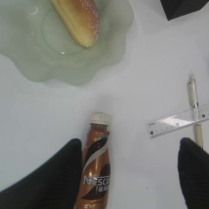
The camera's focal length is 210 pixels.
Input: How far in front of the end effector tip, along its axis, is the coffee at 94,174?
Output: 6.3in ahead.
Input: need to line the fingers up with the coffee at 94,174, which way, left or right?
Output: The answer is left.
